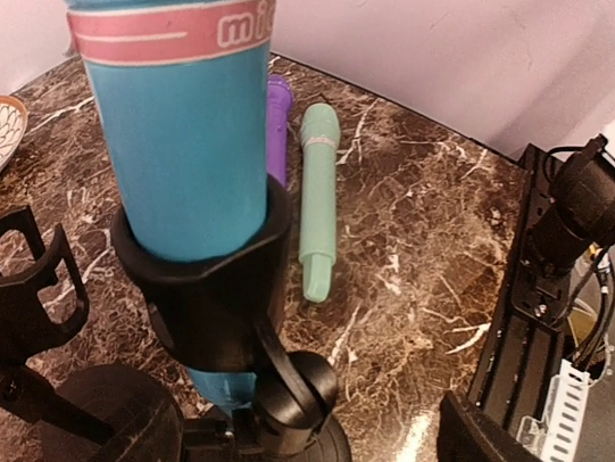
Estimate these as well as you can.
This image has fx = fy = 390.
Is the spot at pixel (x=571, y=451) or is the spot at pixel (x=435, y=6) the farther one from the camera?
The spot at pixel (x=435, y=6).

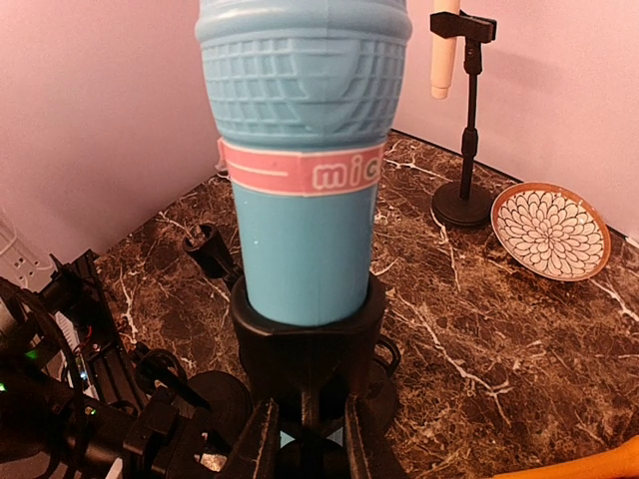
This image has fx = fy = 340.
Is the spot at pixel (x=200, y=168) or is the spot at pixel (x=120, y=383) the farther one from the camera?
The spot at pixel (x=200, y=168).

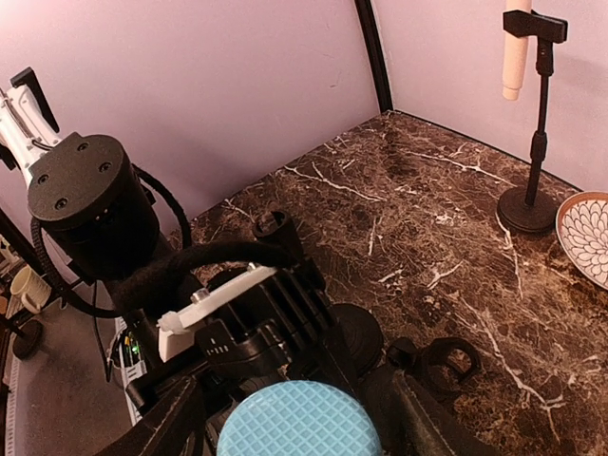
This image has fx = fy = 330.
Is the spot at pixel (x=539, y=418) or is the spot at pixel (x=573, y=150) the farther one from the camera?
The spot at pixel (x=573, y=150).

